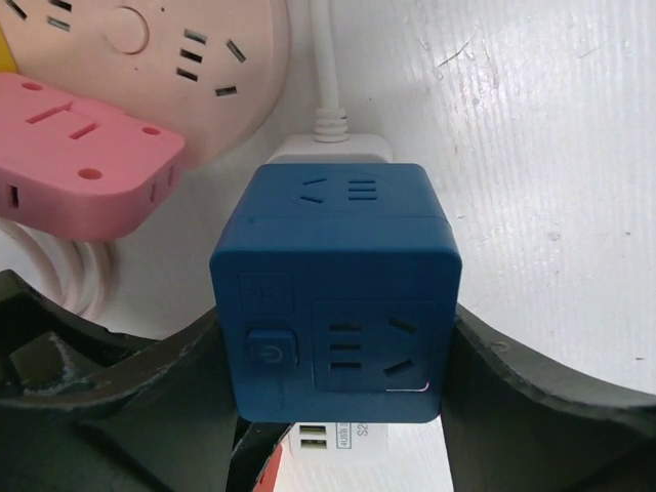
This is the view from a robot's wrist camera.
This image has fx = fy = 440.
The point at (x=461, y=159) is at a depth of 18.6 centimeters.
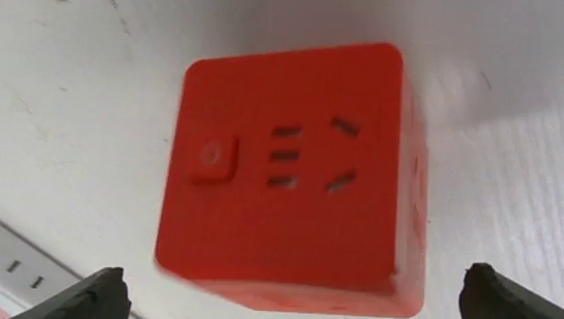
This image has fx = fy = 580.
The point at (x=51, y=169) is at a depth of 25.0 centimeters.
